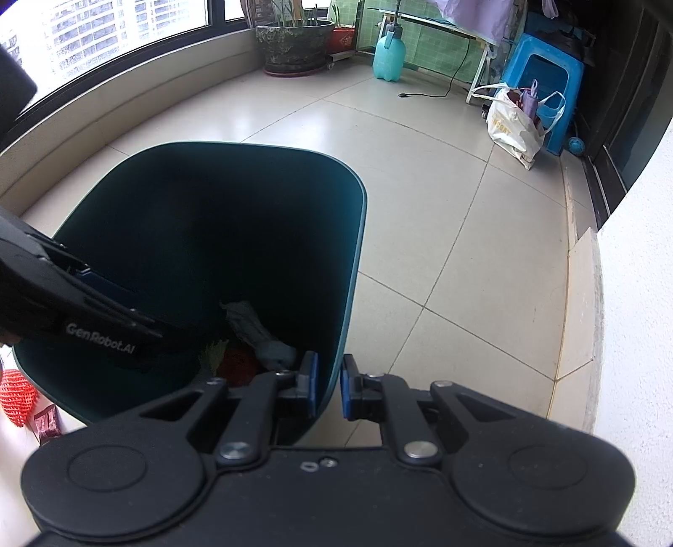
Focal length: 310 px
Q: I'd like the distance from the camera to pixel 459,173. Report lengths in mm.
A: 746
Q: Which one is less deep in the scene, pixel 340,192 or pixel 483,412?
A: pixel 483,412
Q: Estimate how far from the lens pixel 347,481 is. Report lengths in mm.
A: 48
Q: Which is closest to the camera between pixel 287,413 and pixel 329,66?
A: pixel 287,413
Q: In this photo, does pixel 430,38 lie less than 2000 millimeters from the point the shot was taken from? Return a boolean.
A: True
Q: Roughly how far is pixel 459,173 from pixel 347,481 in the actual scene? Report lengths in mm.
A: 834
